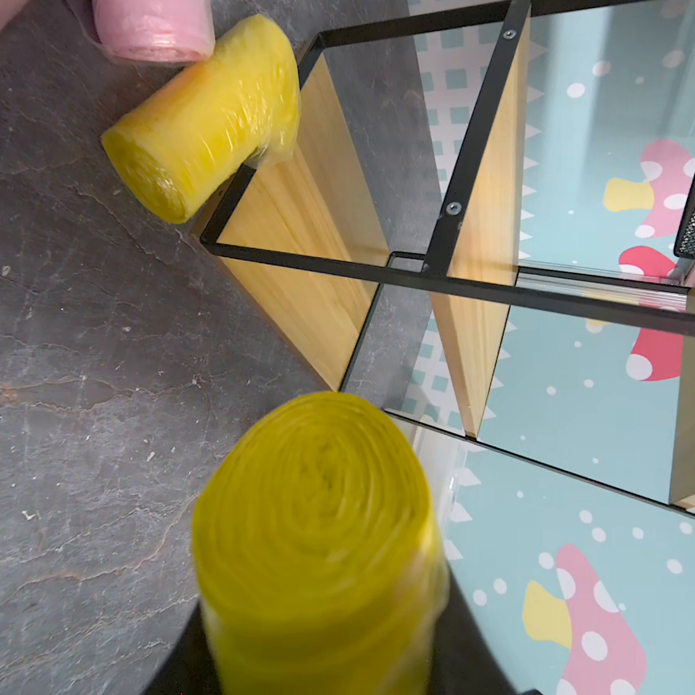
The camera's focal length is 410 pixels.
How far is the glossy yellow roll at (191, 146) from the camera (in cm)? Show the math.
True size ≈ 12.8 cm
Edge pixels: (134, 193), (295, 62)
Size in the image = √((295 - 134)² + (193 - 62)²) = 208 px
Distance = focal length × true size / size in the image = 410 × 12.8 / 208 = 25.2 cm
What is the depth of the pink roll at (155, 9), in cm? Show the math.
True size ≈ 5.4 cm
Edge pixels: (93, 9), (210, 9)
Size in the image = 210 - 93 = 117 px
Distance = focal length × true size / size in the image = 410 × 5.4 / 117 = 18.9 cm
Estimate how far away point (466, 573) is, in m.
0.696
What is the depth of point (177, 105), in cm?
21.9
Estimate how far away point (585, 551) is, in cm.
65.6
